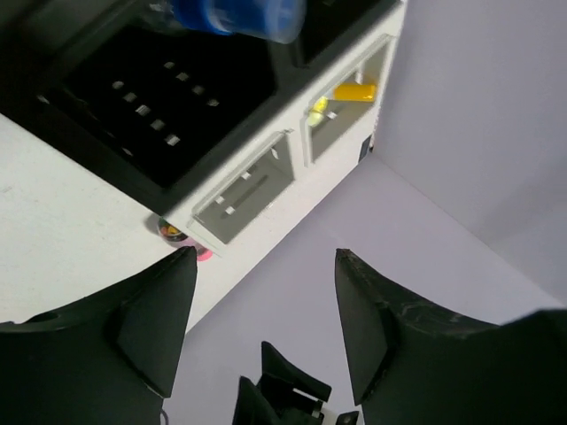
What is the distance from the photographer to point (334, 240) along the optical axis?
0.911 m

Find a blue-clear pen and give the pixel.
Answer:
(236, 14)

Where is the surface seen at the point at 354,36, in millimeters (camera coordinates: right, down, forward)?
(44, -102, 196)

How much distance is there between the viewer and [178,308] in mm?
124

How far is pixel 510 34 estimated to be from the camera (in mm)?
447

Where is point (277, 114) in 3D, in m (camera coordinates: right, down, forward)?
(0.000, -0.056, 0.191)

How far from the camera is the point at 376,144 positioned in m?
0.916

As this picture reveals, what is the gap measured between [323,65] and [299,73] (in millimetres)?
22

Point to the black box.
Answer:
(151, 98)

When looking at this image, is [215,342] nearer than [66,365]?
No

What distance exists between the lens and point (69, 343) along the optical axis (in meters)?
0.061

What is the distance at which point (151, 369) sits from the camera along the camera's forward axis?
0.099 m

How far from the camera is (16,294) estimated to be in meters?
0.329

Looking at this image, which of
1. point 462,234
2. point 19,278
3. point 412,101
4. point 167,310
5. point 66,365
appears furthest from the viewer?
point 462,234

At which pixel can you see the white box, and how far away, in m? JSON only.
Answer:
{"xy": [258, 181], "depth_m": 0.280}

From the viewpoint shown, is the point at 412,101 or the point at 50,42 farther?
the point at 412,101

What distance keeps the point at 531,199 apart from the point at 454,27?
1.140 ft

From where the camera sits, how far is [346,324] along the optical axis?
12.5 centimetres

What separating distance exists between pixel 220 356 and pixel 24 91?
86.3 cm

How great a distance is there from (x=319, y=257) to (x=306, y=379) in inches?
17.69
